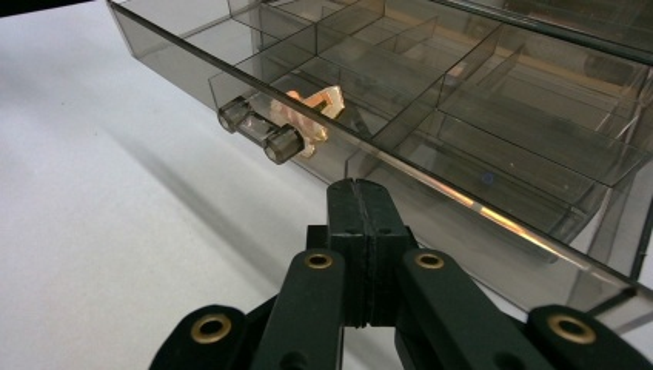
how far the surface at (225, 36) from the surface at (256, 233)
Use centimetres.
Roughly 13.1 centimetres in a straight line.
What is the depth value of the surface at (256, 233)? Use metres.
Around 0.181 metres.
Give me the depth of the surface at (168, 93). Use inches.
10.7 inches.
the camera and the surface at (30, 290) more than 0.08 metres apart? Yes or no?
yes
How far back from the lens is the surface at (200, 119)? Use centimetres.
Maybe 25.0 centimetres.
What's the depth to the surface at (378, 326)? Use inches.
3.1 inches or so.
